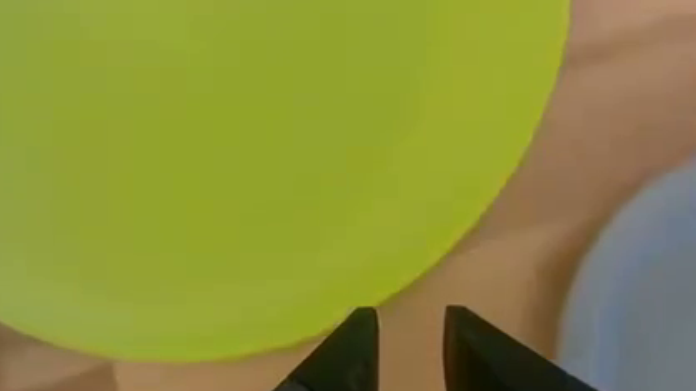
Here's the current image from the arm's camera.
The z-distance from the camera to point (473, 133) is 17.0 centimetres.
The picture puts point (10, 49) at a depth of 19.8 centimetres.
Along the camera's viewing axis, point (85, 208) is 18.0 centimetres out.
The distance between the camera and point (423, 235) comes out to 16.6 centimetres.
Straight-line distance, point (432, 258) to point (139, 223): 9.6 centimetres.
